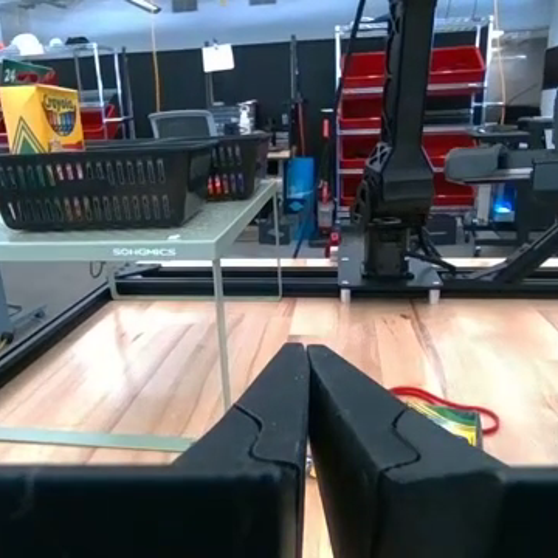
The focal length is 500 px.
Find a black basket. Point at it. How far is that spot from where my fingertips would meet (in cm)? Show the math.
Where the fingertips would meet: pixel (308, 371), depth ≈ 11.0 cm
Black basket: pixel (124, 185), depth ≈ 33.3 cm
Ahead = object depth - fingertip depth = 33.3 - 11.0 = 22.3 cm
Right of the fingertips ≈ -10.1 cm
Down from the fingertips ≈ -8.4 cm
Total distance = √(ahead² + right² + down²) = √(22.3² + (-10.1)² + (-8.4)²) = 25.9 cm
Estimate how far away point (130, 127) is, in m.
3.858
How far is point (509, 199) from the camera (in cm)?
354.0
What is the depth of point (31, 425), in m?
0.394
